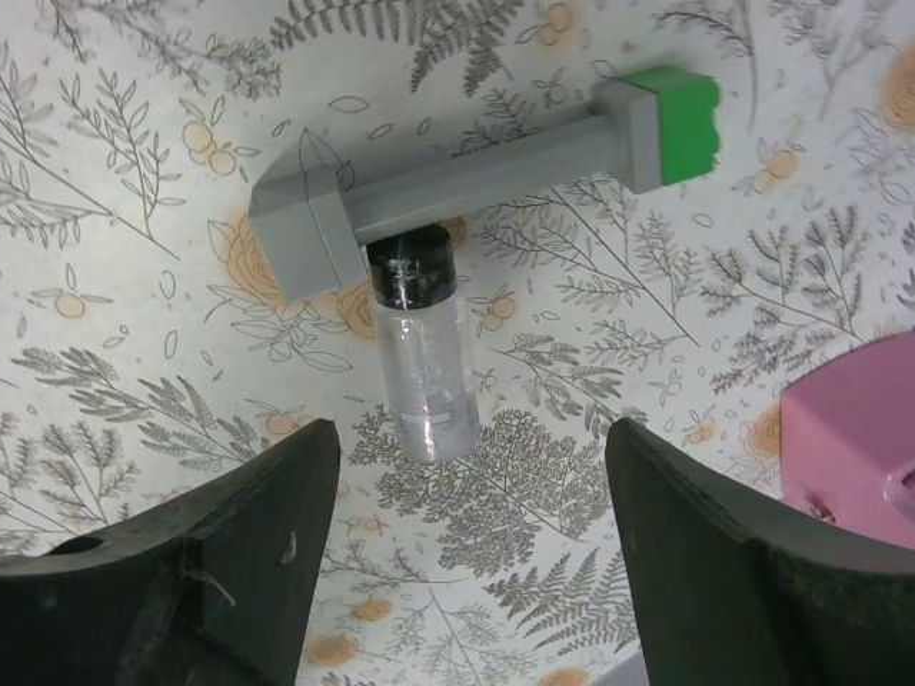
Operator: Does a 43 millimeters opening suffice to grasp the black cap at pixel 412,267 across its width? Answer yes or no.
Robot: yes
